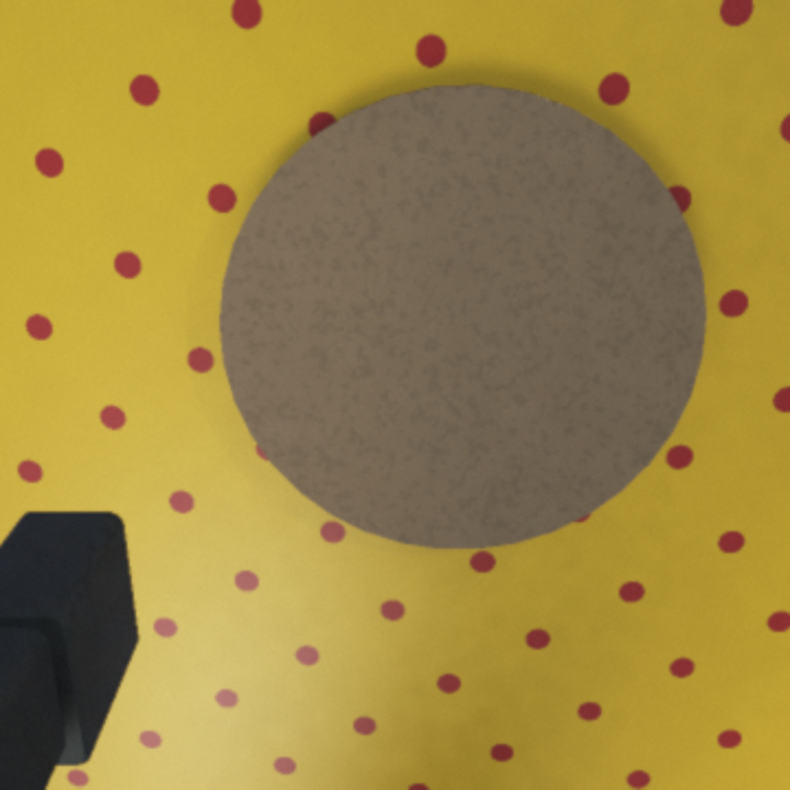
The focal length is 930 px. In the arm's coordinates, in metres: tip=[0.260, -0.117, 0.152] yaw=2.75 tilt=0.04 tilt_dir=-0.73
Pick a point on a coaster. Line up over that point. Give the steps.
Coaster: pixel (461, 317)
Spot straight below the gripper: (465, 312)
Error right in the image ≈ -0.001 m
Error up in the image ≈ -0.001 m
Image right, in the arm's axes = (cos(yaw), sin(yaw)) = (cos(2.75), sin(2.75)) = (-0.924, 0.382)
Image up, in the arm's axes = (-sin(yaw), cos(yaw)) = (-0.382, -0.924)
Move = error right × image right + error up × image up = -0.001 × (-0.924, 0.382) + (-0.001) × (-0.382, -0.924) = (0.001, 0.001) m
Target = tip + move = (0.260, -0.117) + (0.001, 0.001) = (0.261, -0.116) m
Distance to move = √(0.001² + 0.001²) = 0.001 m
Lined up before the move (within 0.02 m)? 0.001 < 0.02, so yes
